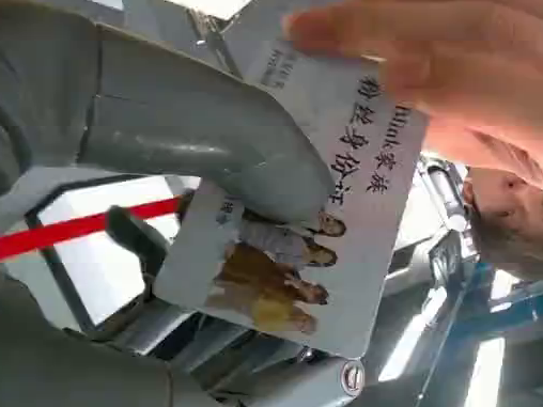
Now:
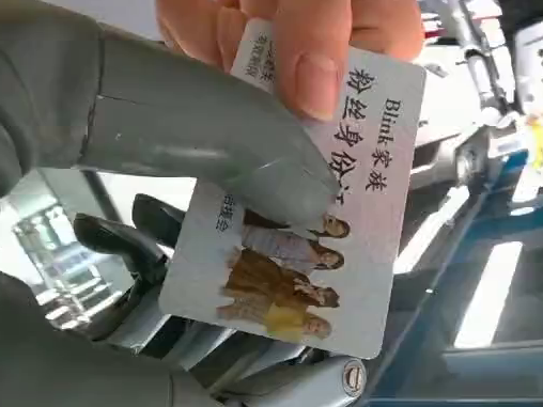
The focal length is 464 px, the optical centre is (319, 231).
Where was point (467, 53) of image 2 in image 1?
[429, 169]
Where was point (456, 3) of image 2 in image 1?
hidden
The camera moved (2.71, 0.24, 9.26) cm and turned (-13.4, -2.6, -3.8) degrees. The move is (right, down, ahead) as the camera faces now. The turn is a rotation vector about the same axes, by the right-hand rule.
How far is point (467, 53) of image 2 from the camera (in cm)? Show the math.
In image 1: (429, 169)
Lens distortion: small
With the camera's turn undone = (429, 169) rotated by (13.4, 2.6, 3.8) degrees = (467, 60)
Parallax in y = 60 - 53 = 7 px, too small to triangulate
Estimated depth ≈ 194.4 cm
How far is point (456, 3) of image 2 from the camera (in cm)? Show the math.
In image 1: hidden, so can't triangulate
Estimated depth ≈ 191.8 cm
